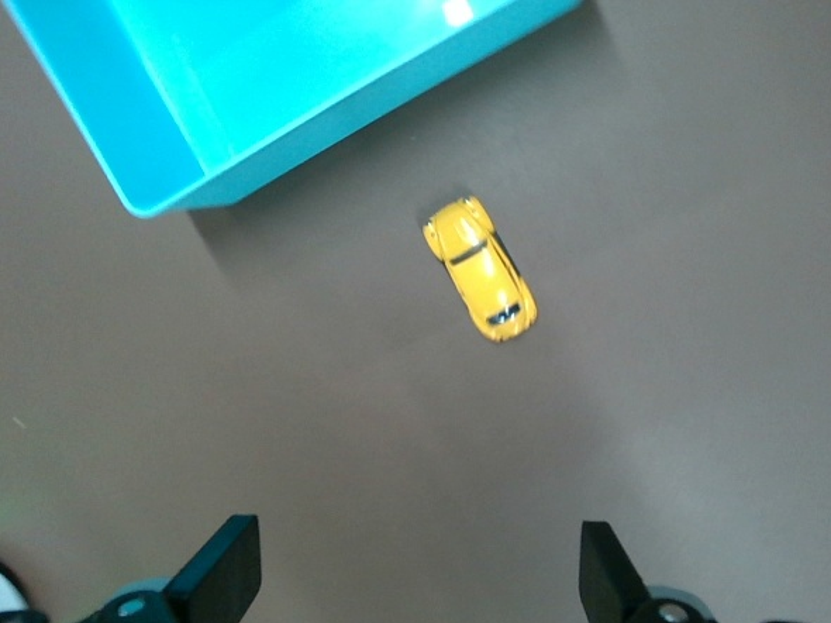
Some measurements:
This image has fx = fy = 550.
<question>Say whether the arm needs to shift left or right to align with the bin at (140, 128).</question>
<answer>Looks like left.</answer>
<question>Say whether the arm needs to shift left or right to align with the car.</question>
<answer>Looks like right.</answer>
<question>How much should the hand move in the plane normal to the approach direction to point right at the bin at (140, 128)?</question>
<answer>It's 8.0 inches left and 7.4 inches up in the gripper's frame.</answer>
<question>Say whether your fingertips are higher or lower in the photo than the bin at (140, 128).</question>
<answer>In the photo, the fingertips appear lower than the bin at (140, 128).</answer>
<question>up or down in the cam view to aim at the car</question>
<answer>Needs to go up.</answer>
